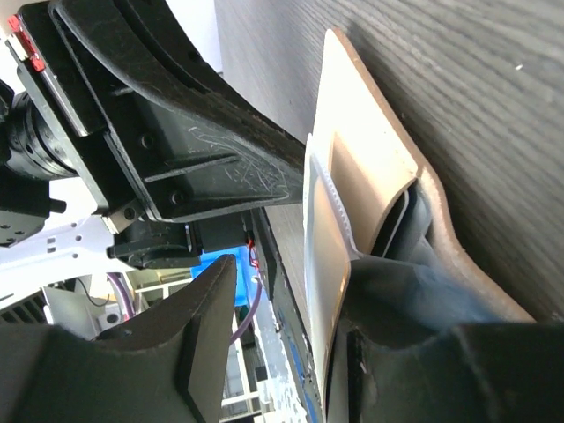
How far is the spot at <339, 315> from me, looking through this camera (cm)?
8.6
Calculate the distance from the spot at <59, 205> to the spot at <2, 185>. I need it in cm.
3.8
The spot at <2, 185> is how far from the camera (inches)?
9.2
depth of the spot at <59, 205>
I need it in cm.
26.5
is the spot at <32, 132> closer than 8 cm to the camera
no
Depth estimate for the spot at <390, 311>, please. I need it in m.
0.087
